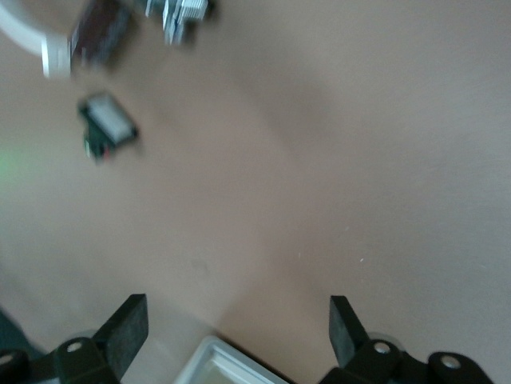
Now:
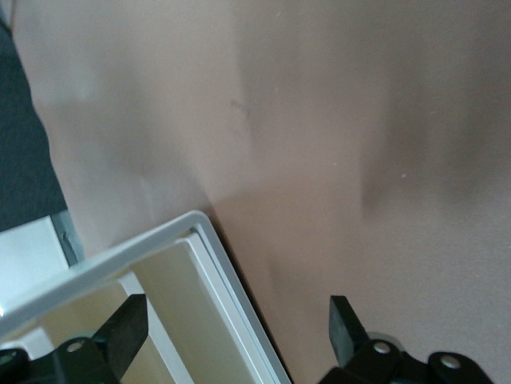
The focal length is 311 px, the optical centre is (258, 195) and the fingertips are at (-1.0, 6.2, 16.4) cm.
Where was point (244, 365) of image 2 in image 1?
out of view
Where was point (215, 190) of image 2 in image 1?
[210, 316]
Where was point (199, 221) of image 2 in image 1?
[212, 342]
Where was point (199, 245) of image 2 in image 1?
[222, 360]
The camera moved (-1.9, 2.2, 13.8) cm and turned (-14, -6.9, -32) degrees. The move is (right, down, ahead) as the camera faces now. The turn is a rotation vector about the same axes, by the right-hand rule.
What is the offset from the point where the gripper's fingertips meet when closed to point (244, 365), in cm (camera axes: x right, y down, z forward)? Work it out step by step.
In image 1: out of view, so can't triangulate
Depth by eye ≈ 29.5 cm
Right of the camera ≈ -1.3 cm
Down from the camera ≈ 16.3 cm
Offset = (right, down, depth) - fingertips = (-1.3, 16.3, 29.5) - (-1.0, 6.2, 16.4) = (-0.3, 10.1, 13.1) cm
Would the fingertips close on that exact spot? no
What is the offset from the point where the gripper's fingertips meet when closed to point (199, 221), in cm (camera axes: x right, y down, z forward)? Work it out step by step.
In image 1: (212, 342)
Lens distortion: small
With the camera's turn undone = (212, 342) rotated by (14, 6.9, 32) degrees = (205, 227)
Parallax in x = 205 - 199 = 6 px, too small to triangulate
Depth by eye ≈ 28.7 cm
Right of the camera = (x - centre x) × depth / focal length = (199 - 258) × 28.7 / 311 = -5.4 cm
Down from the camera = (y - centre y) × depth / focal length = (221 - 195) × 28.7 / 311 = 2.4 cm
Offset = (right, down, depth) - fingertips = (-5.4, 2.4, 28.7) - (-1.0, 6.2, 16.4) = (-4.4, -3.8, 12.3) cm
Would the fingertips close on that exact spot? no
